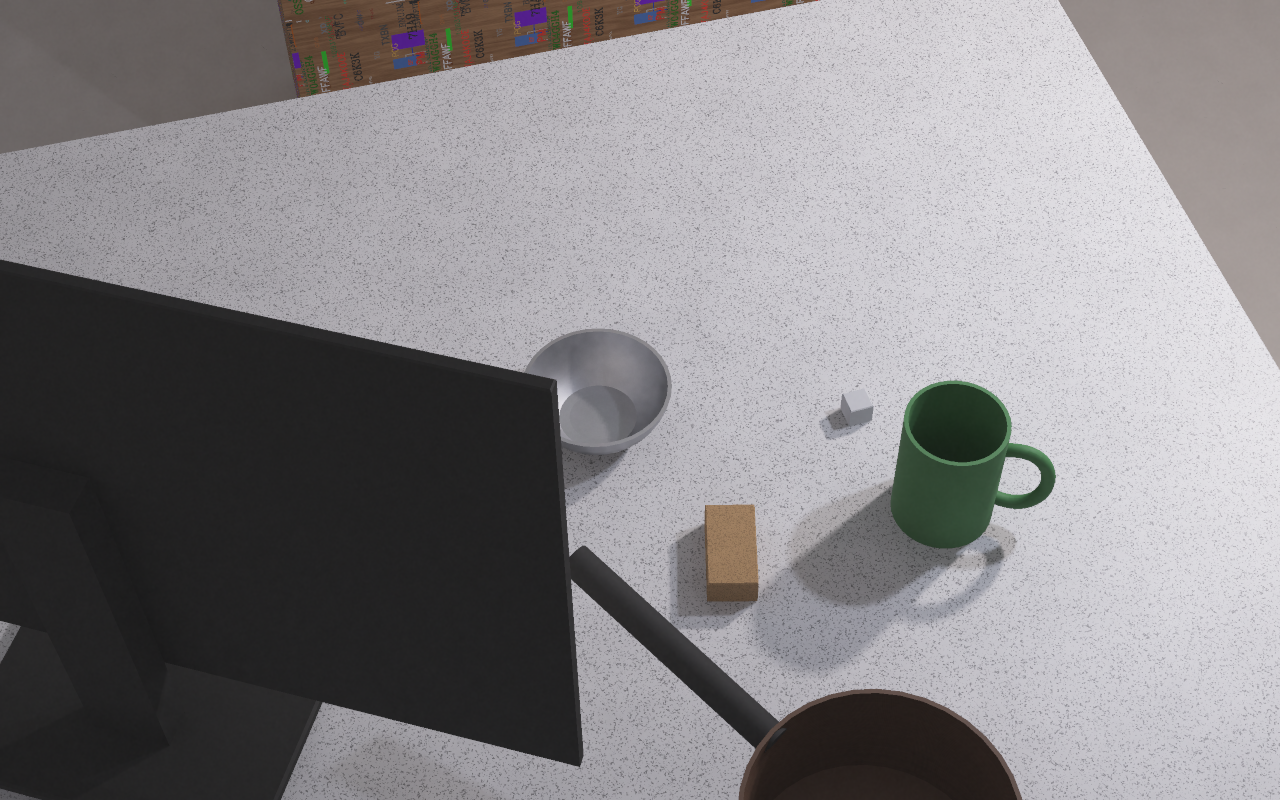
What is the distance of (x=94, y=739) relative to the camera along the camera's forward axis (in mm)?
1274

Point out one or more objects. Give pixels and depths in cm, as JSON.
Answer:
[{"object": "bowl", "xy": [604, 388], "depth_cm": 145.5}, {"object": "mug", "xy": [951, 489], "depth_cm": 131.3}]

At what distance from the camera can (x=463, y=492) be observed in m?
0.979

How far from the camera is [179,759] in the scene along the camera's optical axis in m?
1.264

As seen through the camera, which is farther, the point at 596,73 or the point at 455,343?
the point at 596,73

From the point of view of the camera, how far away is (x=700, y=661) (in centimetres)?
119.5

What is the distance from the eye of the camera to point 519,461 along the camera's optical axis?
943 mm

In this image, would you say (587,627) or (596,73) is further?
(596,73)

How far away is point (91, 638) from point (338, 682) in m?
0.151

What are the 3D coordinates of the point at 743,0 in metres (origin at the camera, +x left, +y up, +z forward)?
(-0.135, 0.520, 2.518)

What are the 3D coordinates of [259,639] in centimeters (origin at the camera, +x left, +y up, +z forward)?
(23.0, -14.5, 117.2)

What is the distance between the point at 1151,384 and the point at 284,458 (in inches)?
28.77

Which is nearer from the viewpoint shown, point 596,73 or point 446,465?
point 446,465

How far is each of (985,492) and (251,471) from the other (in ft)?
1.764

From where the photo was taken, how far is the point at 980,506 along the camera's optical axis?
1338 mm

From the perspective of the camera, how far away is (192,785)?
4.110 ft

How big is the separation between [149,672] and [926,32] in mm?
891

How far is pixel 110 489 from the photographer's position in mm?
1078
